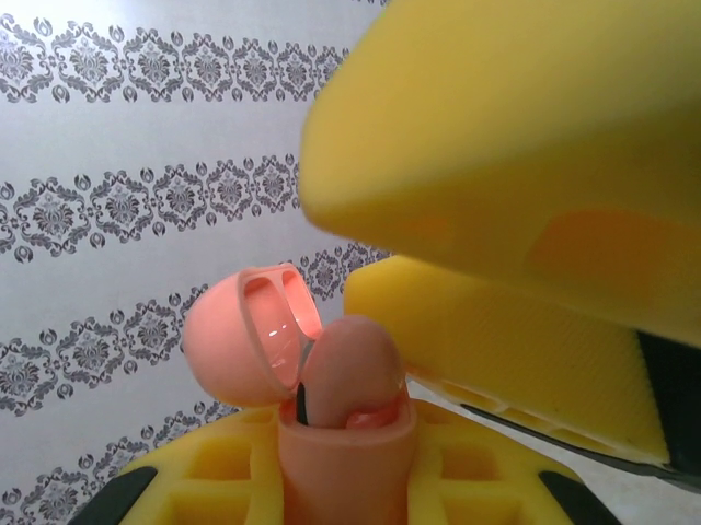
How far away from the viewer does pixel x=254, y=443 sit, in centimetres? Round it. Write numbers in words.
seven centimetres
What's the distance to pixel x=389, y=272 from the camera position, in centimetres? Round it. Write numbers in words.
nine centimetres
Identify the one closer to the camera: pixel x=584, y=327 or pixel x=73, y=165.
pixel x=584, y=327
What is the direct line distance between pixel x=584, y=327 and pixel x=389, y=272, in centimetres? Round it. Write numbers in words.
four centimetres
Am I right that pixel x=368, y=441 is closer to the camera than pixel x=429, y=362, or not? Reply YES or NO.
YES
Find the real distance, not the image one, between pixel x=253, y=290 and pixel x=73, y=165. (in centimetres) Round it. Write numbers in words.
forty-one centimetres
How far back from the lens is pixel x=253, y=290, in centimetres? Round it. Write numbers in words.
eight centimetres
